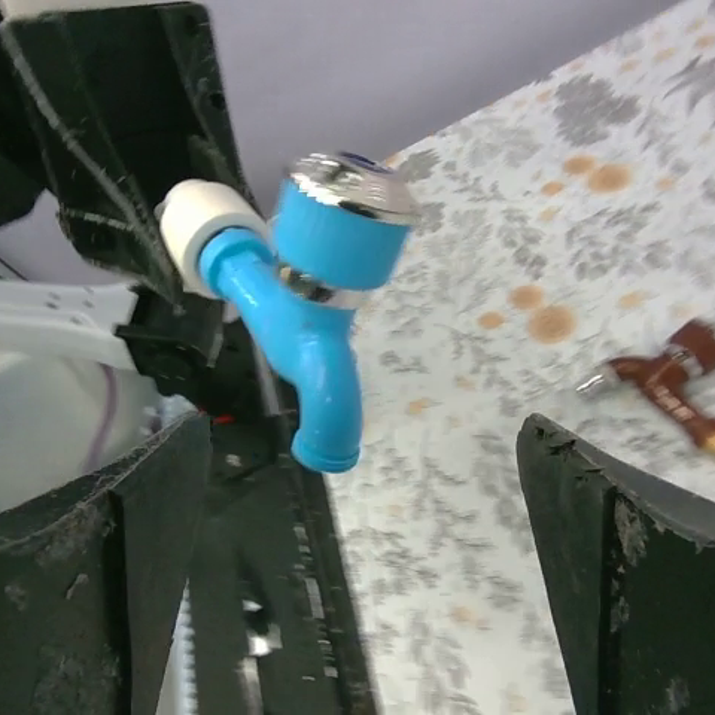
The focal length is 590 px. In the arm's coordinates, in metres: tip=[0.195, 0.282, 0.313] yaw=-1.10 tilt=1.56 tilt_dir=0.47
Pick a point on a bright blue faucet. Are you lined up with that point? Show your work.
Bright blue faucet: at (346, 216)
Going straight down, the gripper lands at: (530, 658)
Gap right in the picture ≈ 0.009 m, ignoring height (the point only appears left of the landing spot because of the viewpoint)
Gap up in the picture ≈ 0.039 m
Picture right, in the arm's axes = (cos(yaw), sin(yaw)) = (cos(-1.10), sin(-1.10)) = (0.454, -0.891)
Picture up, in the arm's axes = (-sin(yaw), cos(yaw)) = (0.891, 0.454)
Move = gap right × picture right + gap up × picture up = 0.009 × (0.454, -0.891) + 0.039 × (0.891, 0.454) = (0.039, 0.010) m
Target = tip + move = (0.195, 0.282) + (0.039, 0.010) = (0.234, 0.292) m
Distance to move = √(0.039² + 0.010²) = 0.040 m
Lined up (within 0.02 m)? 0.040 ≥ 0.02, so no
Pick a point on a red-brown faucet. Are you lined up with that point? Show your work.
Red-brown faucet: at (693, 353)
Going straight down, the gripper lands at: (530, 658)
Gap right in the picture ≈ 0.153 m
Gap up in the picture ≈ 0.177 m
Picture right, in the arm's axes = (cos(yaw), sin(yaw)) = (cos(-1.10), sin(-1.10)) = (0.454, -0.891)
Picture up, in the arm's axes = (-sin(yaw), cos(yaw)) = (0.891, 0.454)
Move = gap right × picture right + gap up × picture up = 0.153 × (0.454, -0.891) + 0.177 × (0.891, 0.454) = (0.227, -0.056) m
Target = tip + move = (0.195, 0.282) + (0.227, -0.056) = (0.422, 0.226) m
Distance to move = √(0.227² + (-0.056)²) = 0.234 m
Lined up (within 0.02 m)? 0.234 ≥ 0.02, so no
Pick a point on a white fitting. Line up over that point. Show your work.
White fitting: at (200, 209)
Going straight down, the gripper lands at: (530, 658)
Gap right in the picture ≈ -0.058 m
Gap up in the picture ≈ 0.099 m
Picture right, in the arm's axes = (cos(yaw), sin(yaw)) = (cos(-1.10), sin(-1.10)) = (0.454, -0.891)
Picture up, in the arm's axes = (-sin(yaw), cos(yaw)) = (0.891, 0.454)
Move = gap right × picture right + gap up × picture up = -0.058 × (0.454, -0.891) + 0.099 × (0.891, 0.454) = (0.062, 0.097) m
Target = tip + move = (0.195, 0.282) + (0.062, 0.097) = (0.257, 0.379) m
Distance to move = √(0.062² + 0.097²) = 0.115 m
Lined up to begin with (within 0.02 m)? 0.115 ≥ 0.02, so no
